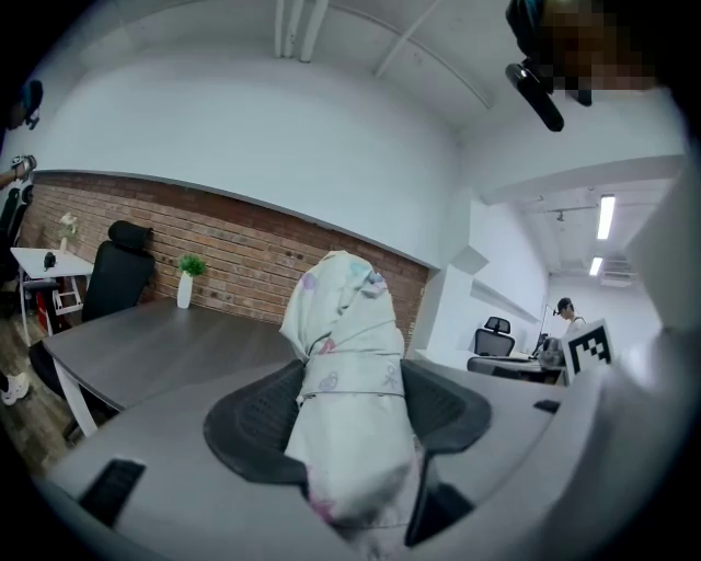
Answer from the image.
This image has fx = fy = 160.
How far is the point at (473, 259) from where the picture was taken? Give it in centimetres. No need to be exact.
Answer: About 121 centimetres.
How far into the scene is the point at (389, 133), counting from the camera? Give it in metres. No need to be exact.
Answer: The depth is 1.02 metres.
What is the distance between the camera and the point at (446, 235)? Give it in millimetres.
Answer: That's 1275 millimetres.
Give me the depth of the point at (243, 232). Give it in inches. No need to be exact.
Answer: 34 inches from the camera.
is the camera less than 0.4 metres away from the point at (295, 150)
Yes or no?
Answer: No.
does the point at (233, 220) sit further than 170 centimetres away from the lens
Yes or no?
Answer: No.
